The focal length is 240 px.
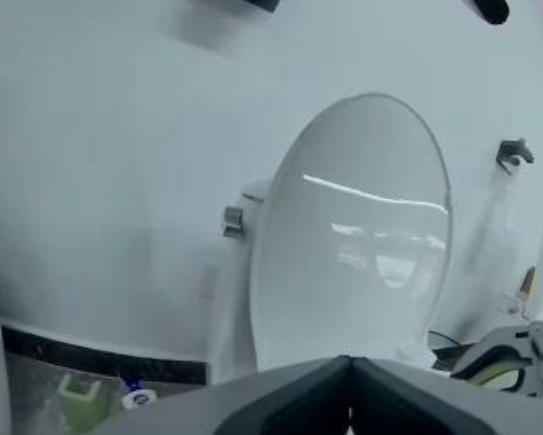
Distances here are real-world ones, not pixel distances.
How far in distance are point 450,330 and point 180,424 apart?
1.289m

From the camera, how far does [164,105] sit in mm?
510

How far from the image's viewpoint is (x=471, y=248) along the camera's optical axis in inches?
30.95

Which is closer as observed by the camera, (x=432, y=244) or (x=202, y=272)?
(x=432, y=244)

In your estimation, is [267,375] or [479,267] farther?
[479,267]

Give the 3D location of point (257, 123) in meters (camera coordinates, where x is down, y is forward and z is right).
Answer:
(-0.210, 0.550, -0.036)

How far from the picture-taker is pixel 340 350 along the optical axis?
1.079 ft

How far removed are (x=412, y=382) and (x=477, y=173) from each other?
3.246 ft

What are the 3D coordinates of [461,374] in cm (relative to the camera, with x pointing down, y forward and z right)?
(18.5, 19.0, 21.0)

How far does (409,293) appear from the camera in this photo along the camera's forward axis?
356 millimetres

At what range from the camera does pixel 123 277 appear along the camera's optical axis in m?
0.570

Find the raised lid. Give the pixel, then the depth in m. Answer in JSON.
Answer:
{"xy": [351, 233], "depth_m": 0.328}

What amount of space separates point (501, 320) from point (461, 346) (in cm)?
39.1

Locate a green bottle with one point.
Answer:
[81,400]

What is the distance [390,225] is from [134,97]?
0.566m

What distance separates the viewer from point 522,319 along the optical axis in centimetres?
57.1

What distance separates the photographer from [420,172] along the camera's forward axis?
354 mm

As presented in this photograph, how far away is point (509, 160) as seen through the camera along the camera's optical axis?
0.660 m

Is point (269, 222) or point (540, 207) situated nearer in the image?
point (269, 222)
